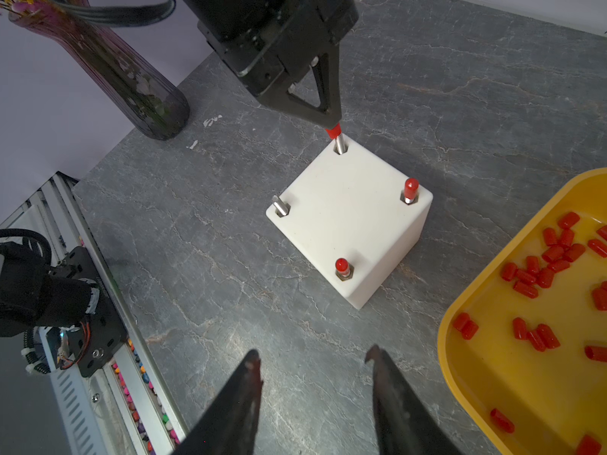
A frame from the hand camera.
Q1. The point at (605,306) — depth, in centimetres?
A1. Close to 22.5 cm.

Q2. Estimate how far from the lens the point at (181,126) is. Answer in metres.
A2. Somewhere near 0.488 m.

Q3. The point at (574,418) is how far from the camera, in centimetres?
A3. Its depth is about 21.3 cm.

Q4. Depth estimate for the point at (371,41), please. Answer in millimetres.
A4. 437 mm or so.

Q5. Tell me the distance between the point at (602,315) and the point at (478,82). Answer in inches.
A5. approx 11.8 in

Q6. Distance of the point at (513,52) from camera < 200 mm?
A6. No.

